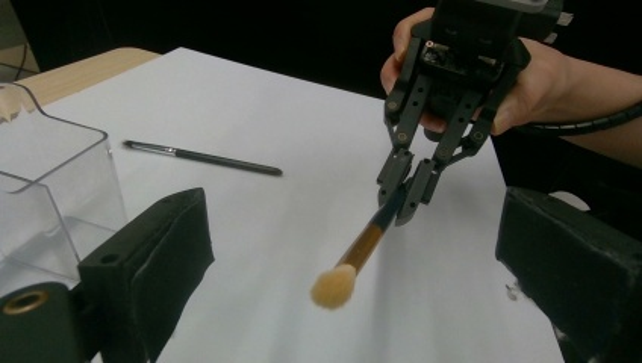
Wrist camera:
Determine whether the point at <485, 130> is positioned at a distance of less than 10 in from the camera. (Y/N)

Y

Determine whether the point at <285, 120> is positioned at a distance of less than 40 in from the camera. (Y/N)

Y

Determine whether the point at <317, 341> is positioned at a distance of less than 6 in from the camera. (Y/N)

N

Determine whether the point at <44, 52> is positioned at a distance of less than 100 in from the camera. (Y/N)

Y

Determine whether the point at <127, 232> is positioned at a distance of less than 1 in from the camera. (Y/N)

N

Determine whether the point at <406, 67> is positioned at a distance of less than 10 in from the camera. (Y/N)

Y

